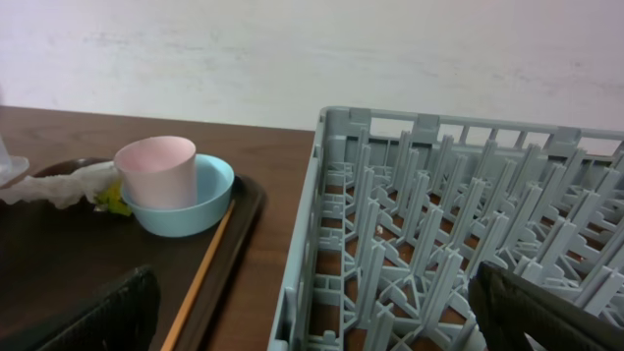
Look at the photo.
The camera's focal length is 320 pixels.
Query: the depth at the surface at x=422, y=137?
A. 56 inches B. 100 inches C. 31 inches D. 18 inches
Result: D
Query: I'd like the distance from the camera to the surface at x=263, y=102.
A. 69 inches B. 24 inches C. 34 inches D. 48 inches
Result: B
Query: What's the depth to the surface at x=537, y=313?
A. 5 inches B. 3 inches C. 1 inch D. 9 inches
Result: B
